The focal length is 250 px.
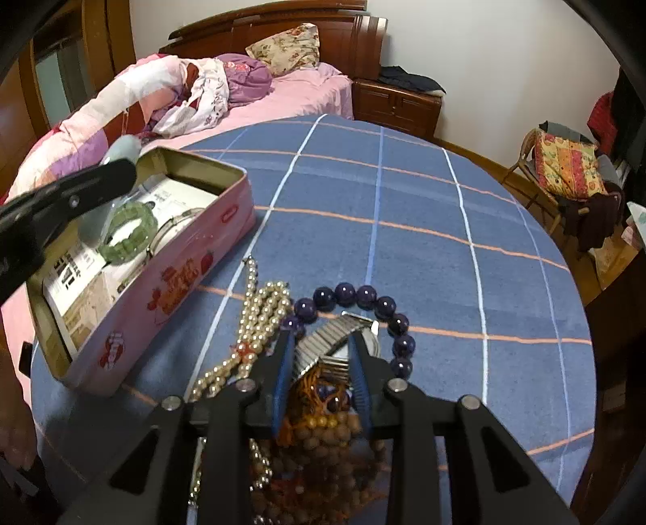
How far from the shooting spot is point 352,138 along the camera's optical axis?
282 millimetres

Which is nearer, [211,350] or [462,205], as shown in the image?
[211,350]

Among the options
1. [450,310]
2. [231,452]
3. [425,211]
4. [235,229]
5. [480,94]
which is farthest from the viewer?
[480,94]

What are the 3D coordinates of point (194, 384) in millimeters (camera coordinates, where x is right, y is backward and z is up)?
(-73, -128, -66)

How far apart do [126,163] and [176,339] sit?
0.113 m

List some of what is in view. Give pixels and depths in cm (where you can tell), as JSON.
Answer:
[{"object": "metal watch", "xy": [331, 333], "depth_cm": 13.5}, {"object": "purple bead bracelet", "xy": [355, 297]}, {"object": "pearl necklace", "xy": [254, 323]}, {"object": "cushion", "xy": [565, 166]}, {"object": "pink bed", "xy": [307, 93], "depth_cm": 92.1}, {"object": "nightstand", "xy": [396, 101], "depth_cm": 112.7}]

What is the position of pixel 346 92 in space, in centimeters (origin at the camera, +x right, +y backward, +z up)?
(17.4, -109.1, 101.9)

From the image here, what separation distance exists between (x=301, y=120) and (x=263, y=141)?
0.081m

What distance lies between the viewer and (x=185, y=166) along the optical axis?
0.208 meters

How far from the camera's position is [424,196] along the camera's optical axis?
22.3 centimetres

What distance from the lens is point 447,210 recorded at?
21.4cm

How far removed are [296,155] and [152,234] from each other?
0.175m

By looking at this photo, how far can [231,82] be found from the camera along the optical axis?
74.1 cm

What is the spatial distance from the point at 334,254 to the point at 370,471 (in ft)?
0.486

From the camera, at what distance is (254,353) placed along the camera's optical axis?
135 millimetres

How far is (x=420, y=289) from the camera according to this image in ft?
0.550

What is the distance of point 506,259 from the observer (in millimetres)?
180
